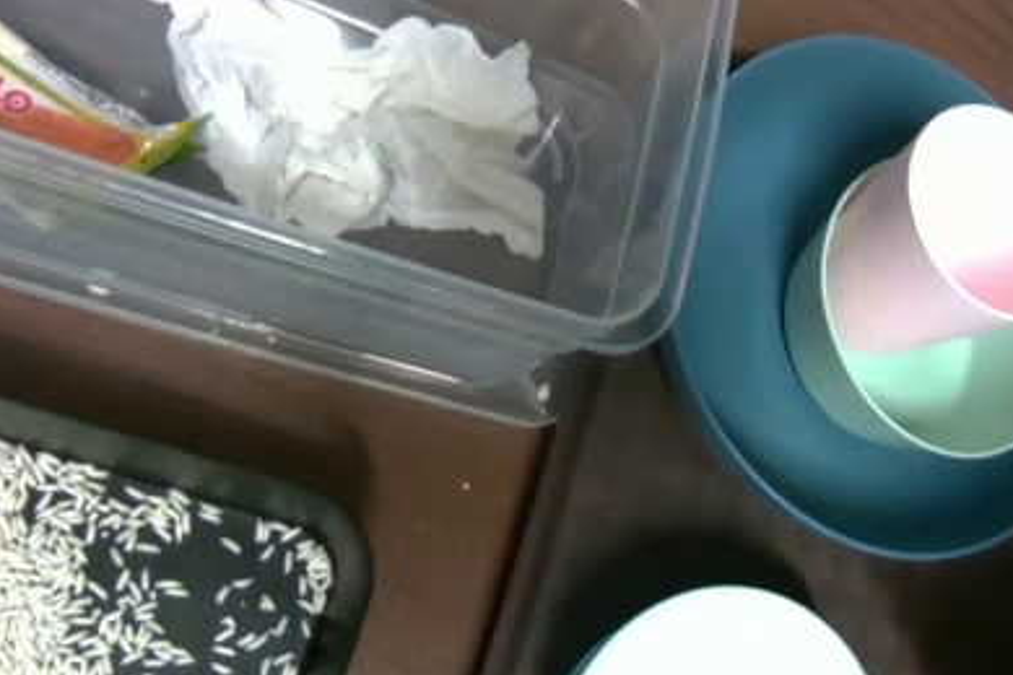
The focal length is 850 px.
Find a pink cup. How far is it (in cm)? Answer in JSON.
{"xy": [990, 258], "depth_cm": 30.5}
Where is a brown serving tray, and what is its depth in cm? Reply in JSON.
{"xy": [977, 629], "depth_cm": 36.7}
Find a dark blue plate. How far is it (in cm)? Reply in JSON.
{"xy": [840, 94], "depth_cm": 34.1}
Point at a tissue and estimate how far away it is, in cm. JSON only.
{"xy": [362, 136], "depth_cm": 26.6}
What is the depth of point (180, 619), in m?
0.256
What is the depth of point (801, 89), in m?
0.335
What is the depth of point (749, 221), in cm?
34.1
